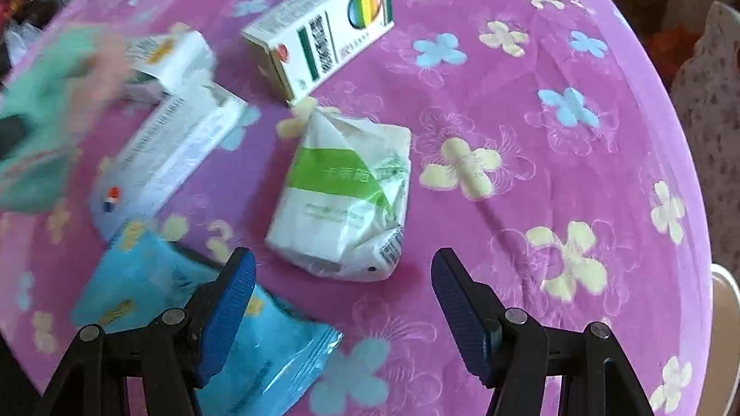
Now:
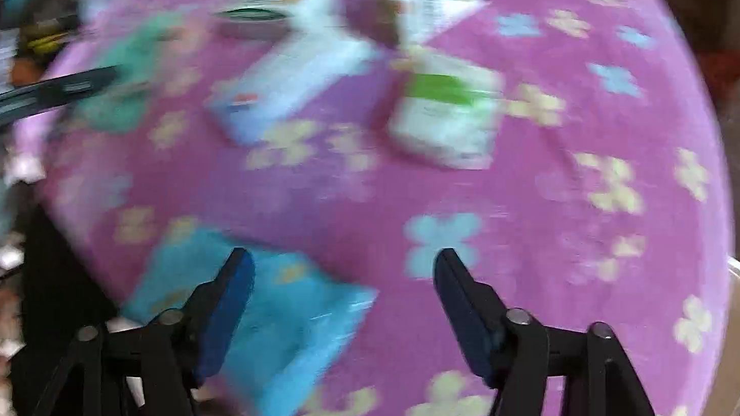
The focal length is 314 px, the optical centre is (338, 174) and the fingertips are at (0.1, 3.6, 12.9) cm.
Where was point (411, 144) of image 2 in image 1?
[298, 259]
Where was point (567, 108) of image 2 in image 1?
[511, 164]
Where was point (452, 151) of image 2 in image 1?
[354, 266]
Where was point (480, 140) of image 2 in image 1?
[391, 245]
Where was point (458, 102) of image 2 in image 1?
[355, 191]
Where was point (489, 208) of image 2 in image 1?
[406, 329]
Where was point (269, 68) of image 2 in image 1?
[133, 152]
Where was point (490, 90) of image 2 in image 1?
[402, 158]
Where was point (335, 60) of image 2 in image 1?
[209, 131]
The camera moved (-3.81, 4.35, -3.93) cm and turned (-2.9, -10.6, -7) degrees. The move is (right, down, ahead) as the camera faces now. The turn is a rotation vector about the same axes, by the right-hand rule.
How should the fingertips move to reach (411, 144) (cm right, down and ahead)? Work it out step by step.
In image 1: (298, 259)
Lens distortion: small
Without the rotation = (298, 259) rotated by (2.9, 10.6, 7) degrees = (347, 240)
Disparity in y = 240 − 144 = 96 px
Pixels from centre = 240 − 174 = 66 px
Depth = (focal length × move down − pixels from centre × move ahead) ÷ disparity = (314 × 4.35 − 66 × (-3.93)) ÷ 96 = (1365.9 − (-259.38)) ÷ 96 = 1625.28 ÷ 96 = 16.9 cm
Right of the camera = (x − centre x) × depth ÷ focal length = (411 − 338) × 16.9 ÷ 314 = 3.9 cm
Down from the camera = (y − centre y) × depth ÷ focal length = (144 − 174) × 16.9 ÷ 314 = -1.6 cm
Offset = (right, down, depth) − fingertips = (3.9, -1.6, 16.9) − (0.1, 3.6, 12.9) = (3.8, -5.2, 4.0) cm
Would the fingertips close on that exact spot? no
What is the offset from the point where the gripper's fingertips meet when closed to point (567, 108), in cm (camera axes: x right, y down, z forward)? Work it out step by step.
In image 1: (511, 164)
Lens distortion: too large to triangulate
Depth ≈ 16.4 cm
Right of the camera ≈ 15.2 cm
Down from the camera ≈ -4.3 cm
Offset = (right, down, depth) − fingertips = (15.2, -4.3, 16.4) − (0.1, 3.6, 12.9) = (15.1, -7.9, 3.5) cm
Would the fingertips close on that exact spot? no
